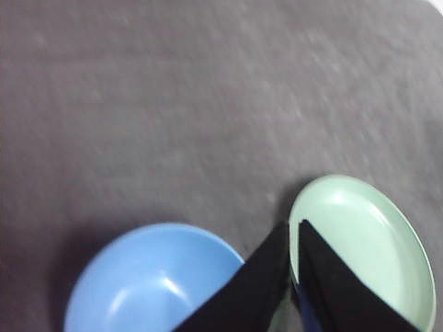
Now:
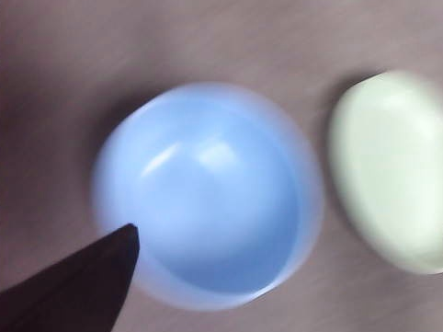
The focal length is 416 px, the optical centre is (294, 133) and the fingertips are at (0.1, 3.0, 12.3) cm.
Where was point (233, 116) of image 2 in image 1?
[188, 245]
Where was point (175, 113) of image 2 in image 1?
[132, 253]
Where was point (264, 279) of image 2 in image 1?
out of view
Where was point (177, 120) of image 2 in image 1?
[136, 258]
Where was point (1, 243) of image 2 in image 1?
out of view
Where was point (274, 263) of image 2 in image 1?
out of view
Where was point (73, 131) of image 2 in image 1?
[40, 285]
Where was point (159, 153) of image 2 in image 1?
[121, 290]
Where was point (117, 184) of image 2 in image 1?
[84, 326]
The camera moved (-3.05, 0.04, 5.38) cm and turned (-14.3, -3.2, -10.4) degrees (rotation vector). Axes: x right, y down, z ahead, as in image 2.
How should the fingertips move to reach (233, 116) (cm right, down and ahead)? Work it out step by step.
Same point in image 1: (188, 245)
Lens distortion: small
With the camera's turn undone = (188, 245) rotated by (14.3, 3.2, 10.4) degrees = (207, 121)
Disparity in x = 207 - 233 = -26 px
Pixels from centre = 207 - 294 = -87 px
Depth = (focal length · move right - pixels from centre · move ahead) / disparity = (416 · (-3.05) - (-87) · 5.38) / (-26) = (-1268.8 - (-468.06)) / (-26) = -800.74 / (-26) = 30.8 cm
Right of the camera = (x - centre x) · depth / focal length = (233 - 294) · 30.8 / 416 = -4.5 cm
Down from the camera = (y - centre y) · depth / focal length = (116 - 133) · 30.8 / 416 = -1.3 cm
Offset = (right, down, depth) - fingertips = (-4.5, -1.3, 30.8) - (0.1, 3.0, 12.3) = (-4.6, -4.3, 18.5) cm
Between the fingers? no
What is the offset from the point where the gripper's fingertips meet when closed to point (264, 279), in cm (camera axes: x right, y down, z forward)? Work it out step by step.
Same point in image 1: out of view, so can't triangulate
Estimated depth ≈ 28.0 cm
Right of the camera = (x - centre x) · depth / focal length = (264 - 294) · 28.0 / 416 = -2.0 cm
Down from the camera = (y - centre y) · depth / focal length = (279 - 133) · 28.0 / 416 = 9.8 cm
Offset = (right, down, depth) - fingertips = (-2.0, 9.8, 28.0) - (0.1, 3.0, 12.3) = (-2.1, 6.8, 15.7) cm
Between the fingers? no
